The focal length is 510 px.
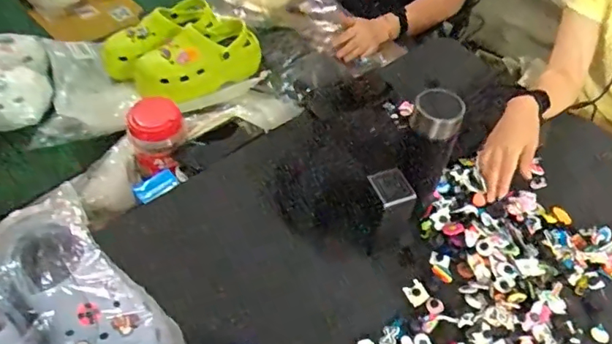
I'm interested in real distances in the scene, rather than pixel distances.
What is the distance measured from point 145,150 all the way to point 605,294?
709 mm

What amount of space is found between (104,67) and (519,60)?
3.645ft

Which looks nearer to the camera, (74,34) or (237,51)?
(237,51)

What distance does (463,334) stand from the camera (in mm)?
633

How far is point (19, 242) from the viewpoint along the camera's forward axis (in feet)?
1.888

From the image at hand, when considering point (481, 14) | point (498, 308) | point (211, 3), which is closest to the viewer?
point (498, 308)

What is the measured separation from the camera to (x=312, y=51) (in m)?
0.964

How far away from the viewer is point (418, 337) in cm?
62.9

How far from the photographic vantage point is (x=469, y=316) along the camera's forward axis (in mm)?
650

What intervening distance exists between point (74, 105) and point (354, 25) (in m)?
0.580

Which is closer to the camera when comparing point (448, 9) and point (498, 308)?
point (498, 308)

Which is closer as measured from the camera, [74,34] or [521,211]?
[521,211]

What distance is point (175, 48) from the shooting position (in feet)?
3.020

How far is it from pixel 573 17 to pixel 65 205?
867 millimetres

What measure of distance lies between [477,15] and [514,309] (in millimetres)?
1101

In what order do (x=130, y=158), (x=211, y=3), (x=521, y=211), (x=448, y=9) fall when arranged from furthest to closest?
(x=448, y=9), (x=211, y=3), (x=130, y=158), (x=521, y=211)

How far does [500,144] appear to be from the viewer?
2.518 feet

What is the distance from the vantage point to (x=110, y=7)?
3.505ft

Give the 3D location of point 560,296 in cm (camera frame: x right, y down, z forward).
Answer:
(33.4, 16.2, 66.4)

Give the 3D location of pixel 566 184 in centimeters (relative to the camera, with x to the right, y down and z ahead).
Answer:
(42.3, 2.0, 82.7)

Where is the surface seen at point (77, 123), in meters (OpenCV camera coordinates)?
(-0.400, -0.085, 0.899)

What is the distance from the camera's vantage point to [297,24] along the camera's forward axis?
1168 millimetres

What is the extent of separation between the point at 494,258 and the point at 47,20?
3.399ft
